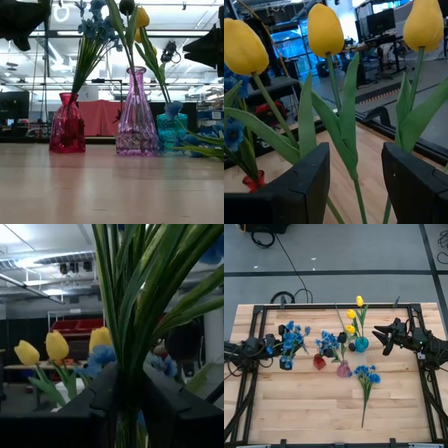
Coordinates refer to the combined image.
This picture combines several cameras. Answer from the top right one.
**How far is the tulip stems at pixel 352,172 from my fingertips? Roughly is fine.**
3 in

